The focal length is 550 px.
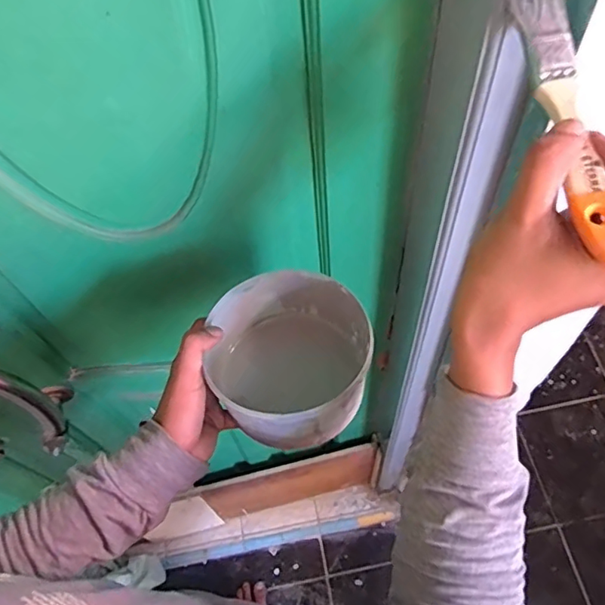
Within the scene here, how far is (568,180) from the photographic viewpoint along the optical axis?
272mm

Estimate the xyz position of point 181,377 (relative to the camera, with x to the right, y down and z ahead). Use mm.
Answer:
(-96, 59, 436)

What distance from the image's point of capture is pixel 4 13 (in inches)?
13.47

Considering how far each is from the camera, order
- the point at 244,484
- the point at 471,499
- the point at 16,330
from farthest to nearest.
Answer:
the point at 244,484, the point at 16,330, the point at 471,499

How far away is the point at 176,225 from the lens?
1.758 feet

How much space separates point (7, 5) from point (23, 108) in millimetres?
71

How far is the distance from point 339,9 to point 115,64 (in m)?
0.16

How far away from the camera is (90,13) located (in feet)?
1.16

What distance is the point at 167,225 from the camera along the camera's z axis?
532 mm

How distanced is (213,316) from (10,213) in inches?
8.06

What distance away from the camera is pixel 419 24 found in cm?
40.3

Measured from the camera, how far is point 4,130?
405 mm

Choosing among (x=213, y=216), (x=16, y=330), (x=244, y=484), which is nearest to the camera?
(x=213, y=216)

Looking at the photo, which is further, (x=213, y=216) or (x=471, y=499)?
(x=213, y=216)

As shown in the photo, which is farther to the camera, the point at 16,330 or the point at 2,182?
the point at 16,330

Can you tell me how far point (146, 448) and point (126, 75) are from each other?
0.906 ft

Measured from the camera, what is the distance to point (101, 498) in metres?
0.42

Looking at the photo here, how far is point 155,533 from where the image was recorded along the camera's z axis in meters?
1.33

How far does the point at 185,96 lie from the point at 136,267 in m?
0.21

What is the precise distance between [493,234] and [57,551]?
382 mm

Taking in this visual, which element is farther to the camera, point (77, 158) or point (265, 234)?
point (265, 234)

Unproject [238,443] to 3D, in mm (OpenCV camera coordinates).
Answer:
(-136, 300, 1171)

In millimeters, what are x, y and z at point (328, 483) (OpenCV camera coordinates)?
(62, 434, 1313)
